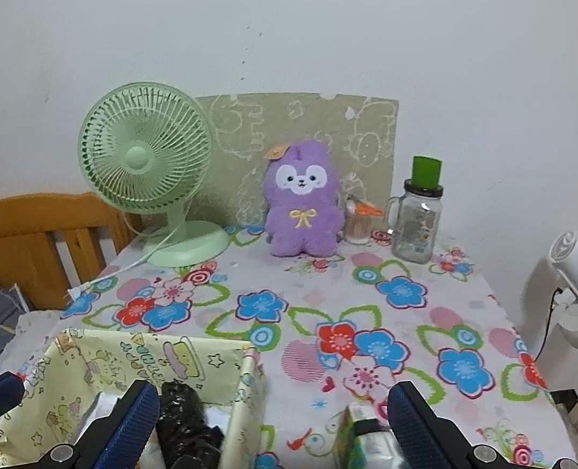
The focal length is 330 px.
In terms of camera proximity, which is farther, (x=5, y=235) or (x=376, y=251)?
(x=5, y=235)

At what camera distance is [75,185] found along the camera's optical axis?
2.274 ft

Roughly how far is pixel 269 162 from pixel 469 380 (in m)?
0.532

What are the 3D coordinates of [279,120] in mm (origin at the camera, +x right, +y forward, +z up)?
(-16, 636, 231)

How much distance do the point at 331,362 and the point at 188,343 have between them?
7.03 inches

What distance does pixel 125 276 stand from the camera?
0.535 meters

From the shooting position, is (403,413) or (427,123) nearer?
(403,413)

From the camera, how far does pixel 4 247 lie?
0.742 metres

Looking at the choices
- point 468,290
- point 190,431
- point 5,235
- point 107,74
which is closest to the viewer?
point 190,431

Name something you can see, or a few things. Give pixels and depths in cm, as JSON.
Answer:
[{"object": "bright flowered tablecloth", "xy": [382, 315], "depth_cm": 43.8}]

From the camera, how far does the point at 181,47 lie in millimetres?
573

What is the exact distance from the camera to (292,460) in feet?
0.804

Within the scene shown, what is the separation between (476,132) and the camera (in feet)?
1.987

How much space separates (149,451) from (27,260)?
0.874m

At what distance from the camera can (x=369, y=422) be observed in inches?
8.84

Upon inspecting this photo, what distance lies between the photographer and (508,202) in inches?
25.82

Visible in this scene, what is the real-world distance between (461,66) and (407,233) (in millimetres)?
384

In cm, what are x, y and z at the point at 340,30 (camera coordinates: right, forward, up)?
(10.2, 55.1, 40.4)
